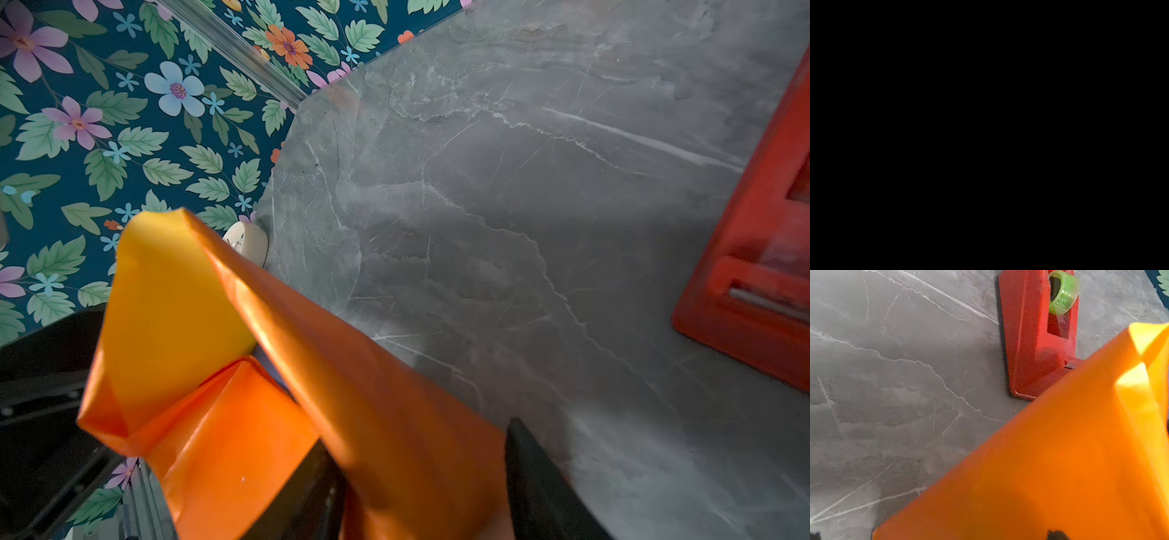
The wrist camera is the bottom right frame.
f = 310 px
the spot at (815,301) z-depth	237 millimetres
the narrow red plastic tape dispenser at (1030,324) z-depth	317 millimetres
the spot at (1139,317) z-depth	554 millimetres
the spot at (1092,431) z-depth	98 millimetres
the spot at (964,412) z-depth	291 millimetres
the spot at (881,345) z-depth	261 millimetres
